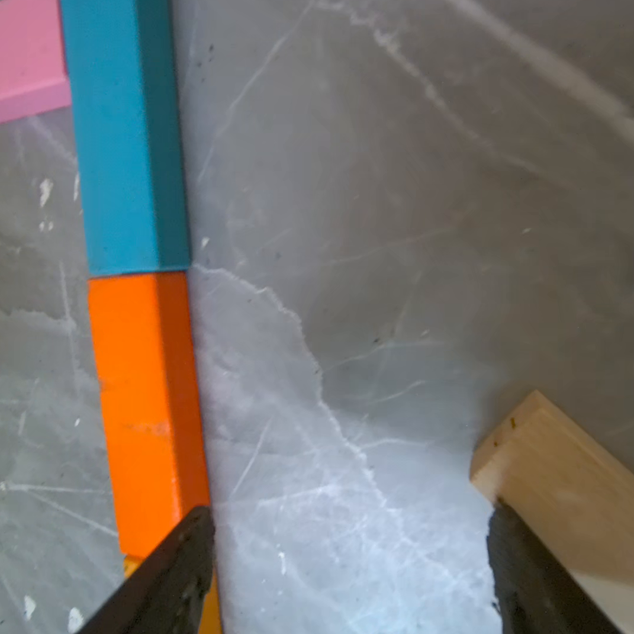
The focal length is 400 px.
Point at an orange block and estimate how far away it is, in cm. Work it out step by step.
Position in the image: (138, 305)
Opposite edges: (103, 419), (199, 409)
Apparent size = √((199 − 103)² + (419 − 409)²) = 97 px
True size ≈ 3.3 cm
Depth = focal length × true size / apparent size = 400 × 3.3 / 97 = 13.6 cm
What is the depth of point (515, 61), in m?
0.099
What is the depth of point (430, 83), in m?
0.105
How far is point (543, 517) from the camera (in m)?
0.093
